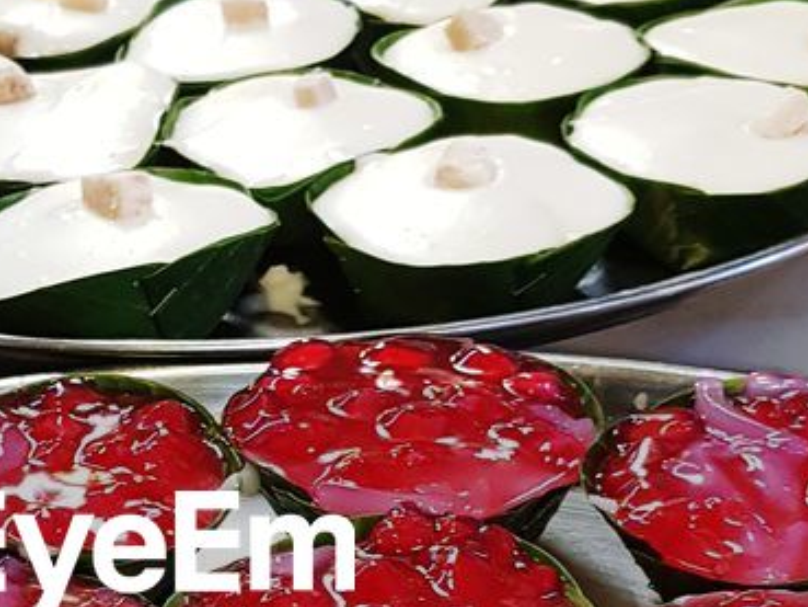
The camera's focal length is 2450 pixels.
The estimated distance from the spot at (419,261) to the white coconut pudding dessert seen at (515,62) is 16.8 centimeters.
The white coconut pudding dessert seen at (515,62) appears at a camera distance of 98.1 centimeters.
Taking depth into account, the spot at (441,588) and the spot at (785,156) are 27.1 centimeters apart.
